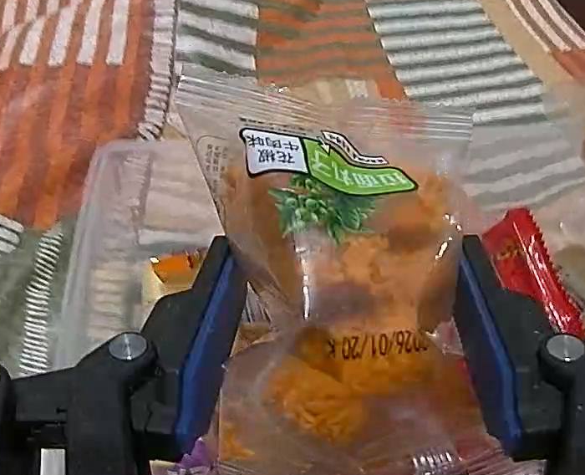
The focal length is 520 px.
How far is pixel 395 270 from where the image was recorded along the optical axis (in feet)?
0.32

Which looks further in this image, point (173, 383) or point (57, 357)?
point (57, 357)

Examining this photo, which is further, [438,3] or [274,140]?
[438,3]

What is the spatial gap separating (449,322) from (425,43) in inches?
15.54

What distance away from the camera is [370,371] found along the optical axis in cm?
9.4

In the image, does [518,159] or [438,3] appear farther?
[438,3]

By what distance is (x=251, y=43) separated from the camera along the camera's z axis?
1.378 ft

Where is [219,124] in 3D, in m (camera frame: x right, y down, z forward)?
(-0.015, -0.023, 0.103)

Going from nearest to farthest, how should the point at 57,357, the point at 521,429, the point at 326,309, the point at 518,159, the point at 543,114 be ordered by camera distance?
the point at 521,429, the point at 326,309, the point at 57,357, the point at 518,159, the point at 543,114

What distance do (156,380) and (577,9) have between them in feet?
6.82

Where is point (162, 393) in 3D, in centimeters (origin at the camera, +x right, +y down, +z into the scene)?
(-2.1, 2.5, 7.7)

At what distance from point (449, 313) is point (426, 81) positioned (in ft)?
1.12

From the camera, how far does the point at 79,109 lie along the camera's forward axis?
330 millimetres

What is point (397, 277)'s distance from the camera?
3.81 inches

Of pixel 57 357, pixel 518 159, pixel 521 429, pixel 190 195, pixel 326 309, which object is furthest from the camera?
pixel 518 159

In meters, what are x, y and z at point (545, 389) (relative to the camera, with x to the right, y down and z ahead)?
(0.039, 0.026, 0.073)

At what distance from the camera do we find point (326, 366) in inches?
3.70

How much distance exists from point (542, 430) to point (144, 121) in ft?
1.09

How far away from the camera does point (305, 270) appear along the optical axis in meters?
0.09

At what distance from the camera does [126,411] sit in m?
0.07

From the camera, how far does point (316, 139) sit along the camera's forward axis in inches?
4.10

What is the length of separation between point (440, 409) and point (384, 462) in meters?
0.02

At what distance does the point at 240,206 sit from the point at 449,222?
0.04m
